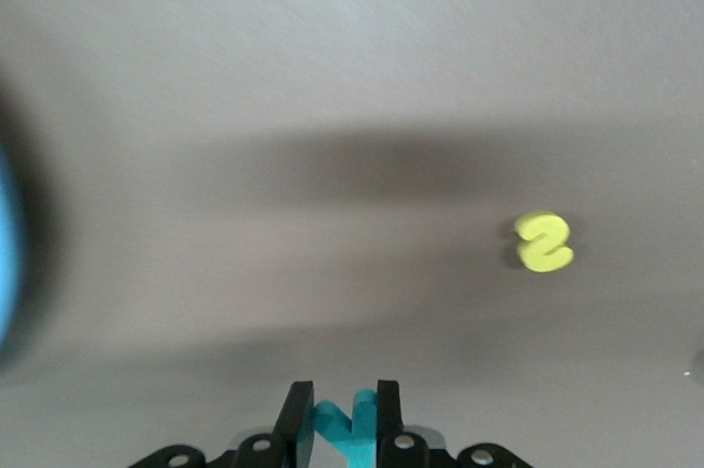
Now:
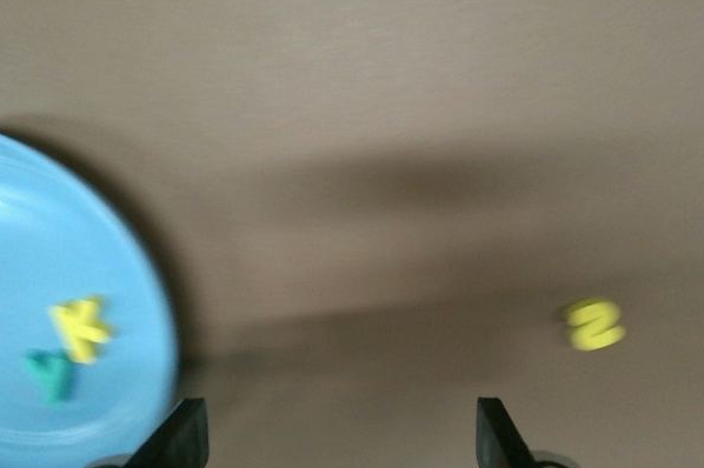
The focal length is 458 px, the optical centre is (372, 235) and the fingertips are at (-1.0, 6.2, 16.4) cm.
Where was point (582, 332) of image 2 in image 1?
[534, 248]
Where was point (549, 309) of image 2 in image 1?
[496, 220]
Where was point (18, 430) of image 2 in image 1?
out of view
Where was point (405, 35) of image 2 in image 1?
out of view
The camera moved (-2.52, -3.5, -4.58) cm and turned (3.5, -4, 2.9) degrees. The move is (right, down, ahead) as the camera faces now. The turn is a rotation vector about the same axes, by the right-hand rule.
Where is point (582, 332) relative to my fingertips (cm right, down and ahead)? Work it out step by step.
Same point in image 1: (534, 248)
Lens distortion: small
Corrected for the turn = (534, 248) rotated by (-3.5, 4, -2.9) degrees = (573, 268)
Shift in y = 268 - 332 = -64 px
Pixels from centre = 268 - 235 = 33 px
Depth = (focal length × move down - pixels from centre × move ahead) / shift = (458 × (-3.5) - 33 × (-4.58)) / (-64) = (-1603 - (-151.14)) / (-64) = -1451.86 / (-64) = 22.7 cm
Right of the camera = (x - centre x) × depth / focal length = (582 - 372) × 22.7 / 458 = 10.4 cm
Down from the camera = (y - centre y) × depth / focal length = (332 - 235) × 22.7 / 458 = 4.8 cm
Offset = (right, down, depth) - fingertips = (10.4, 4.8, 22.7) - (-1.0, 6.2, 16.4) = (11.4, -1.4, 6.3) cm
Is that point where the fingertips would close? no
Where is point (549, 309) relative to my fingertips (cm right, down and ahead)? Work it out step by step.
Same point in image 1: (496, 220)
Lens distortion: small
Corrected for the turn = (496, 220) rotated by (-3.5, 4, -2.9) degrees = (531, 241)
Shift in y = 241 - 309 = -68 px
Pixels from centre = 241 - 235 = 6 px
Depth = (focal length × move down - pixels from centre × move ahead) / shift = (458 × (-3.5) - 6 × (-4.58)) / (-68) = (-1603 - (-27.48)) / (-68) = -1575.52 / (-68) = 23.2 cm
Right of the camera = (x - centre x) × depth / focal length = (549 - 372) × 23.2 / 458 = 9.0 cm
Down from the camera = (y - centre y) × depth / focal length = (309 - 235) × 23.2 / 458 = 3.7 cm
Offset = (right, down, depth) - fingertips = (9.0, 3.7, 23.2) - (-1.0, 6.2, 16.4) = (10.0, -2.5, 6.8) cm
Is that point where the fingertips would close? no
